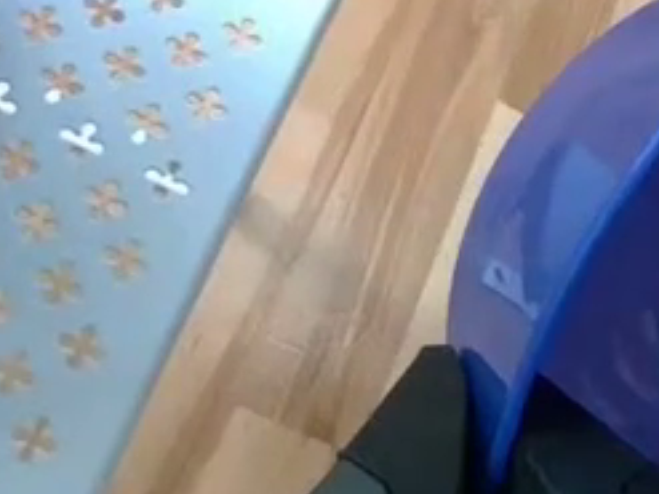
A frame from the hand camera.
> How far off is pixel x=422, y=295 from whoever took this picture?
About 30.8 cm.
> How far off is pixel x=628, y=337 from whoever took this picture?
About 13.1 cm.
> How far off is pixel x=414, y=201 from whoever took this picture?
About 31.6 cm.
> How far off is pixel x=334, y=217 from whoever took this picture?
About 30.7 cm.
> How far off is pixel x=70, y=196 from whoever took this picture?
About 15.2 cm.
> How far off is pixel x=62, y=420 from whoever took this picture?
About 14.3 cm.
